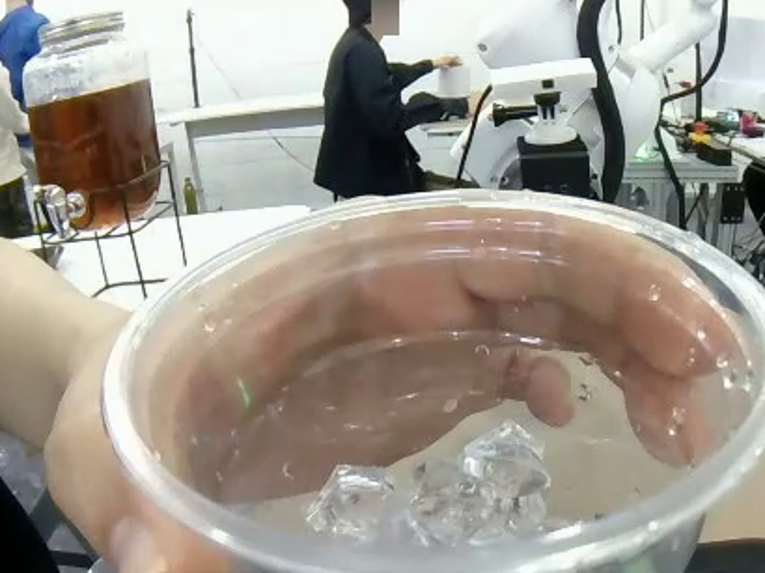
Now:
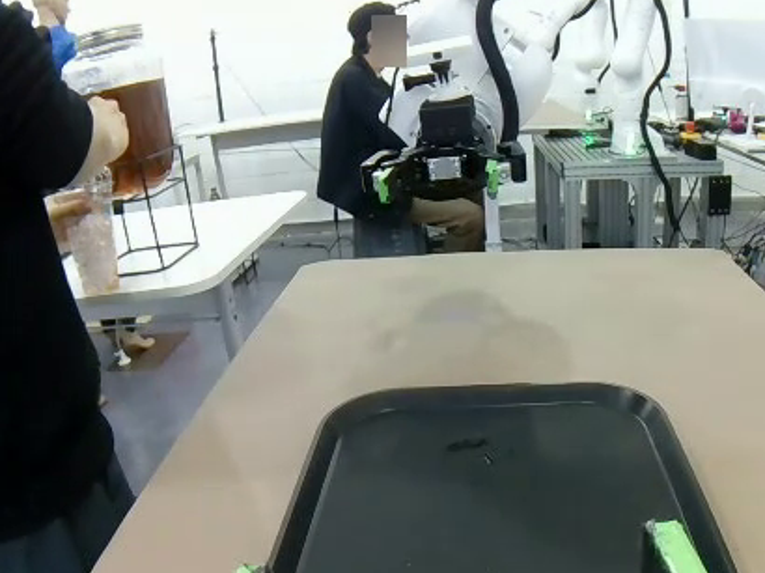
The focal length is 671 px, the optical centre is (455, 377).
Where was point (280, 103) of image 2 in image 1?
[259, 87]
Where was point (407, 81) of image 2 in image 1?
[499, 112]
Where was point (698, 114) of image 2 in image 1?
[705, 113]
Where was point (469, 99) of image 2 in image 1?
[580, 144]
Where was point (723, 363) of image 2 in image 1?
out of view
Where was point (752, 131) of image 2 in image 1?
out of view
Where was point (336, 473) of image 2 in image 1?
out of view
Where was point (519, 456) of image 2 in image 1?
out of view
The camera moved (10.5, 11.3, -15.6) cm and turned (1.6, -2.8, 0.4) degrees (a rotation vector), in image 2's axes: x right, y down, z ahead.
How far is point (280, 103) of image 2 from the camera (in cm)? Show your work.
In image 1: (259, 87)
Lens distortion: too large to triangulate
Depth by eye ≈ 378.7 cm
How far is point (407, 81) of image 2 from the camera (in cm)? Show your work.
In image 1: (499, 112)
Lens distortion: too large to triangulate
Depth by eye ≈ 65.5 cm
